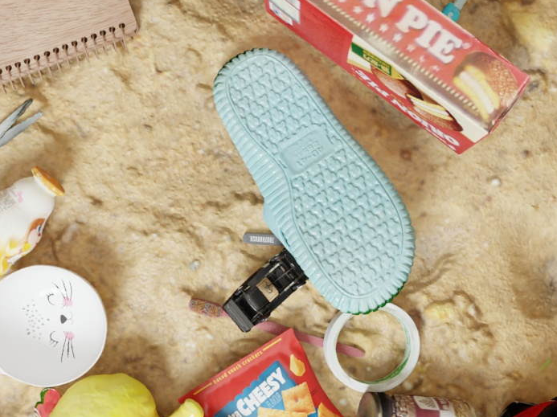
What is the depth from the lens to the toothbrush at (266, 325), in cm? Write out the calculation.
Edges: (188, 303), (364, 354)
Physical size across the view: about 18.2 cm
Size in the image = sqrt((364 - 188)^2 + (354 - 303)^2) = 183 px
Focal length: about 740 px
Distance = focal length * physical size / size in the image = 740 * 18.2 / 183 = 73.6 cm
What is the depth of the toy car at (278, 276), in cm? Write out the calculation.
Edges: (232, 320), (296, 261)
Physical size across the view: about 8.4 cm
Size in the image = sqrt((296 - 232)^2 + (320 - 261)^2) = 87 px
Distance = focal length * physical size / size in the image = 740 * 8.4 / 87 = 71.4 cm
